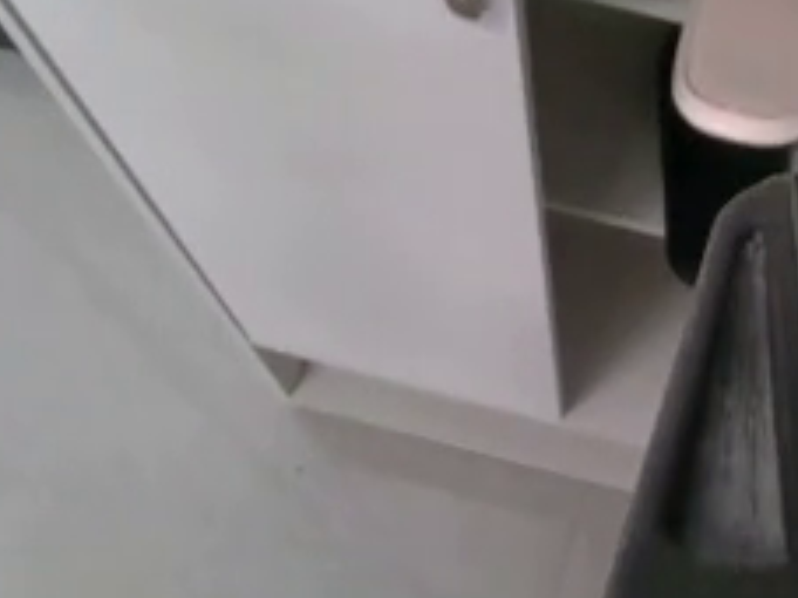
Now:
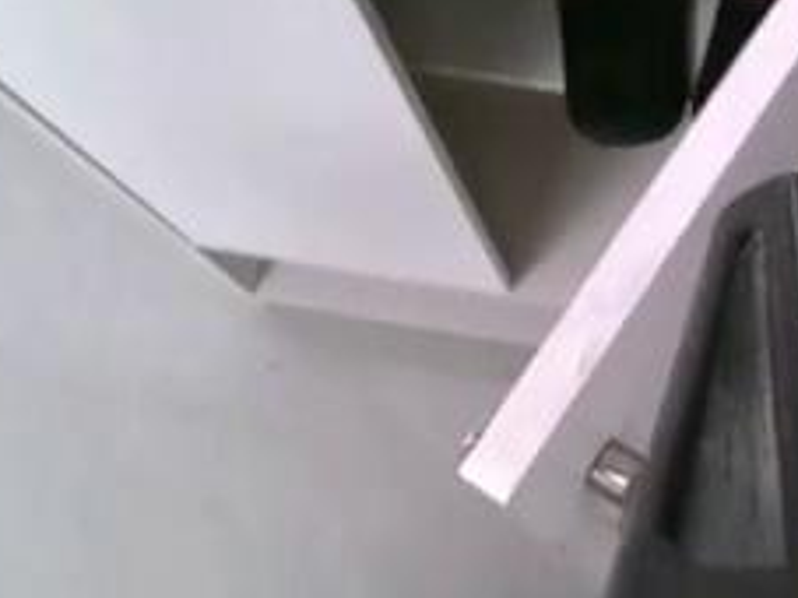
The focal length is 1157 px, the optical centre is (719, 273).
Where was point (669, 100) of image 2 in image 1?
hidden
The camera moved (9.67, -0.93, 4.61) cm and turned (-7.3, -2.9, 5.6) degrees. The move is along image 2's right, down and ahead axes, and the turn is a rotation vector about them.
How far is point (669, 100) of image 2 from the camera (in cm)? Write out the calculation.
Same point in image 1: hidden, so can't triangulate
Depth by eye ≈ 75.0 cm
